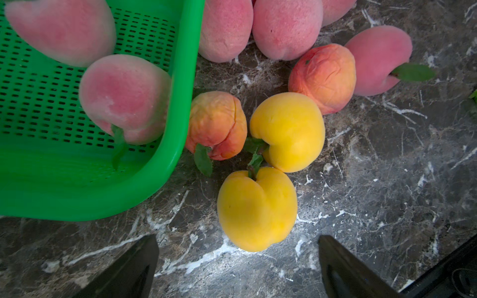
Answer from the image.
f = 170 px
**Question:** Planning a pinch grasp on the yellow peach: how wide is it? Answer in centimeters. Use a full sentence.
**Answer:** The yellow peach is roughly 7.8 centimeters across.

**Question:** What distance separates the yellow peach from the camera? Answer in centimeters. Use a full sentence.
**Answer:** From the lens, the yellow peach is about 14.4 centimeters away.

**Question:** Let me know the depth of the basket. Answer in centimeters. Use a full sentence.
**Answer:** In this image, the depth of the basket is roughly 10.6 centimeters.

